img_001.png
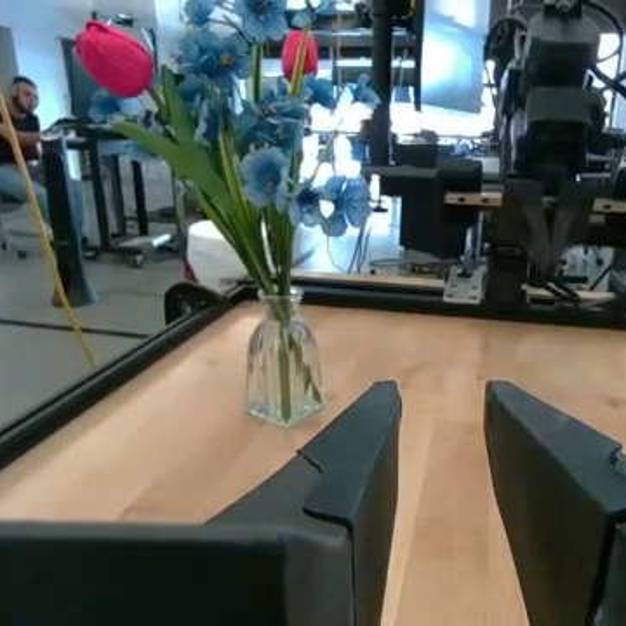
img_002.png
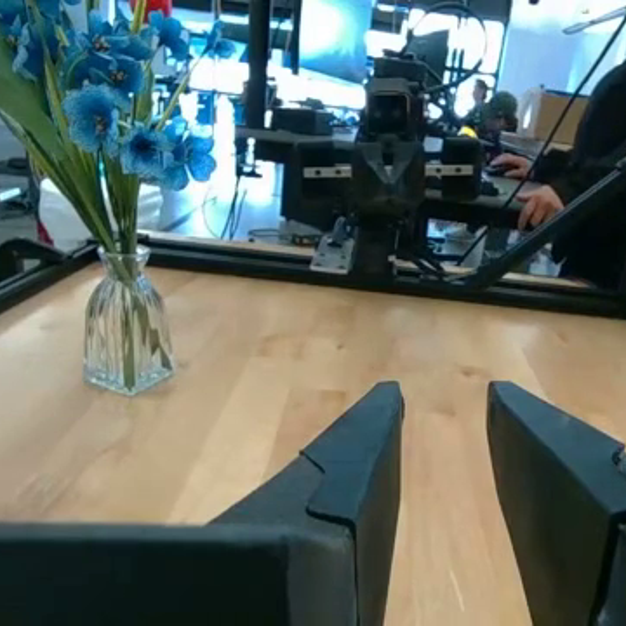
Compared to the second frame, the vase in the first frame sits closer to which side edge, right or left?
Right
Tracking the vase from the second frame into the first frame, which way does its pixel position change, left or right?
Right
